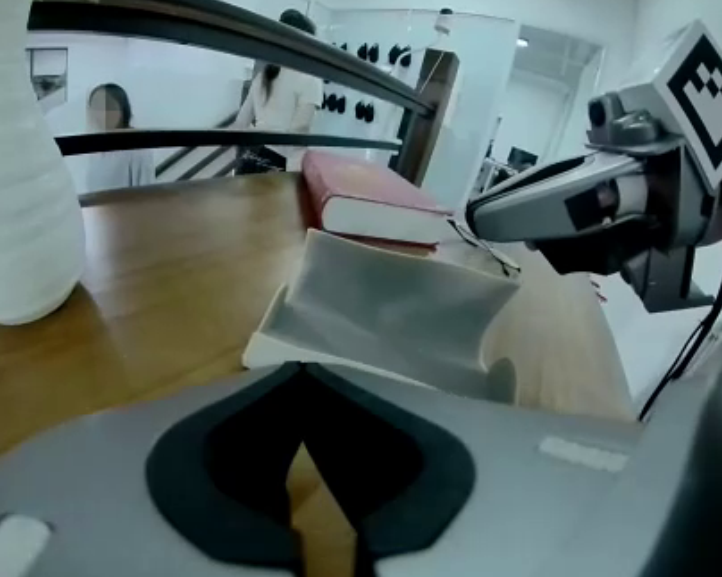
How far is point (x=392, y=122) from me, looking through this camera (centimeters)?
That's 307.0 centimeters.
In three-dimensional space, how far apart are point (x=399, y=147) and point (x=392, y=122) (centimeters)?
The distance is about 254.0 centimeters.
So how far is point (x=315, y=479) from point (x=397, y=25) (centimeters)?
Around 412.3 centimeters, point to point.
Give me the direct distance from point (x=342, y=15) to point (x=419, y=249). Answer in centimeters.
440.4 centimeters
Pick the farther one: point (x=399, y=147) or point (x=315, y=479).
Point (x=399, y=147), I'd say.
